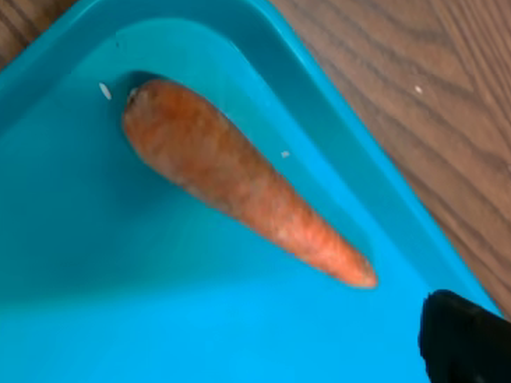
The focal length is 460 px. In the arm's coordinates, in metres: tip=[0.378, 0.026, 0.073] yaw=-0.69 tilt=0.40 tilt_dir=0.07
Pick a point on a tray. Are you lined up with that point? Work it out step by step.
Tray: pixel (154, 305)
Spot straight below the gripper: (141, 200)
Gap right in the image ≈ 0.004 m
Gap up in the image ≈ -0.044 m
Image right, in the arm's axes = (cos(yaw), sin(yaw)) = (cos(-0.69), sin(-0.69)) = (0.771, -0.637)
Image up, in the arm's axes = (-sin(yaw), cos(yaw)) = (0.637, 0.771)
Move = gap right × image right + gap up × image up = 0.004 × (0.771, -0.637) + (-0.044) × (0.637, 0.771) = (-0.025, -0.036) m
New position = tip + move = (0.378, 0.026) + (-0.025, -0.036) = (0.353, -0.010) m
Distance to move = √((-0.025)² + (-0.036)²) = 0.044 m
Lined up (within 0.02 m)? 0.044 ≥ 0.02, so no
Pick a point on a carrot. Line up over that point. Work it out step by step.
Carrot: pixel (187, 141)
Spot straight below the gripper: (141, 200)
Gap right in the image ≈ 0.010 m
Gap up in the image ≈ 0.027 m
Image right, in the arm's axes = (cos(yaw), sin(yaw)) = (cos(-0.69), sin(-0.69)) = (0.771, -0.637)
Image up, in the arm's axes = (-sin(yaw), cos(yaw)) = (0.637, 0.771)
Move = gap right × image right + gap up × image up = 0.010 × (0.771, -0.637) + 0.027 × (0.637, 0.771) = (0.025, 0.014) m
New position = tip + move = (0.378, 0.026) + (0.025, 0.014) = (0.403, 0.040) m
Distance to move = √(0.025² + 0.014²) = 0.029 m
Lined up before the move (within 0.02 m)? 0.029 ≥ 0.02, so no
